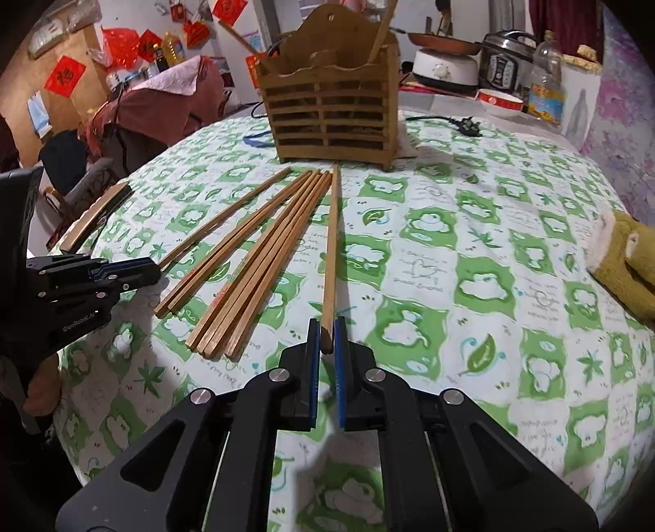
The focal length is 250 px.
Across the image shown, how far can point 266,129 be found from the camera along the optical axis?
42.0cm

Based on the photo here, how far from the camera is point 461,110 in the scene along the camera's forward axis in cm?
46.6

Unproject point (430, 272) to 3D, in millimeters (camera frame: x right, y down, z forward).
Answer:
(67, 7, 155)

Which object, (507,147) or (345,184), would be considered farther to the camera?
(507,147)

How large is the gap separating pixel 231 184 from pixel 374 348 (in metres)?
0.246

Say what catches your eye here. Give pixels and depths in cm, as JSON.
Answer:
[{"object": "holder", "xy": [332, 107], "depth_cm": 22.5}]

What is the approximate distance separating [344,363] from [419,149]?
0.937 feet

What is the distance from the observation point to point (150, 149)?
1.594 m

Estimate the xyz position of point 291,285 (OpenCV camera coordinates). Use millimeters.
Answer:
(-24, 16, 165)

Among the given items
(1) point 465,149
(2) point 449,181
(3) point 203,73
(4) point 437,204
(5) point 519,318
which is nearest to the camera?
(5) point 519,318

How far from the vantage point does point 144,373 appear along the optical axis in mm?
124

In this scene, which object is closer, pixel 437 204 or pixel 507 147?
pixel 437 204

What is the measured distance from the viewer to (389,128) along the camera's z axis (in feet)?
0.733

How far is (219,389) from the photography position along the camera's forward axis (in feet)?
0.391

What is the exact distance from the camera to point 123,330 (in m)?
0.148

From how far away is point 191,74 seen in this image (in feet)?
3.976

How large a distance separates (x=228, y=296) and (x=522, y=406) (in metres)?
0.195

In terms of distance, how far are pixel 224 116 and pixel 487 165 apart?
106.86 inches
